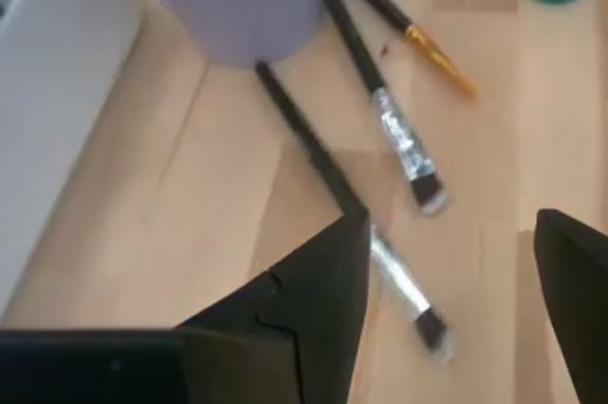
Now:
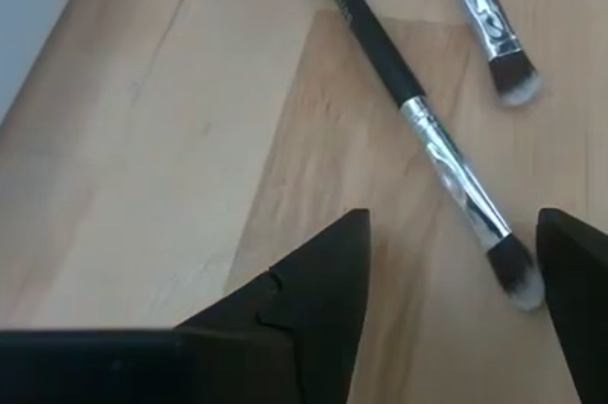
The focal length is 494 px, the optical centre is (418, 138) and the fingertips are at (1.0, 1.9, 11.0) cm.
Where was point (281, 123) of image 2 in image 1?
[257, 238]
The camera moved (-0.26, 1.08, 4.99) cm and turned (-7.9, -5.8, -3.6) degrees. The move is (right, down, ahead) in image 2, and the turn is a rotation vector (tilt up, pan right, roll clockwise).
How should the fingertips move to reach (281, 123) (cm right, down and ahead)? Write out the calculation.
Same point in image 1: (257, 238)
Lens distortion: small
With the camera's turn undone = (257, 238) rotated by (7.9, 5.8, 3.6) degrees = (309, 159)
Parallax in y = 159 − 123 = 36 px
Pixels from centre = 159 − 138 = 21 px
Depth = (focal length × move down − pixels from centre × move ahead) ÷ parallax = (494 × 1.08 − 21 × 4.99) ÷ 36 = (533.52 − 104.79) ÷ 36 = 428.73 ÷ 36 = 11.9 cm
Right of the camera = (x − centre x) × depth ÷ focal length = (281 − 418) × 11.9 ÷ 494 = -3.3 cm
Down from the camera = (y − centre y) × depth ÷ focal length = (123 − 138) × 11.9 ÷ 494 = -0.4 cm
Offset = (right, down, depth) − fingertips = (-3.3, -0.4, 11.9) − (1.0, 1.9, 11.0) = (-4.3, -2.3, 0.9) cm
Would closing now pinch that exact spot? no
